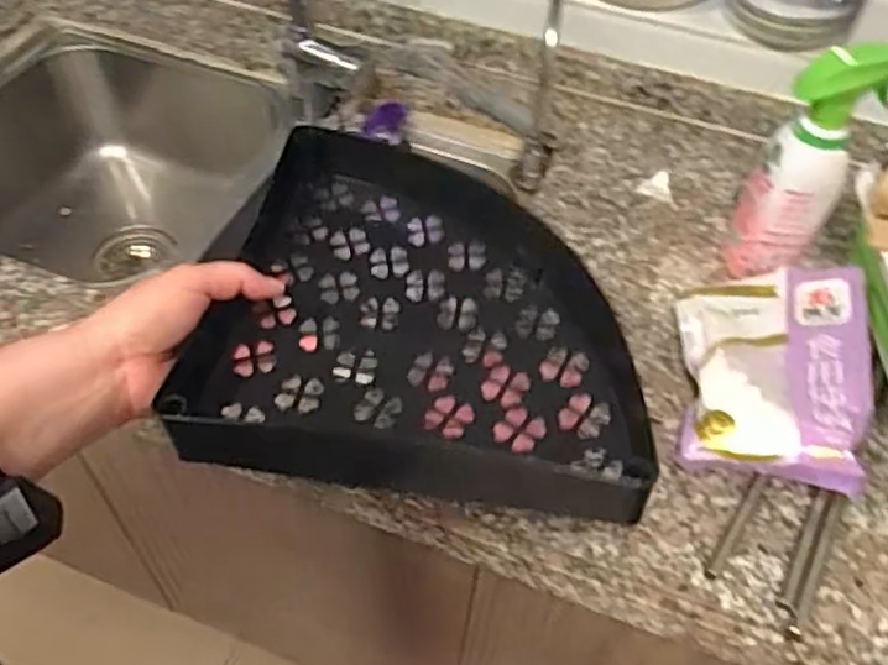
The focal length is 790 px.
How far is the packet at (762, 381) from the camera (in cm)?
65.8
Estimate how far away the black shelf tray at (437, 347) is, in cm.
49.4
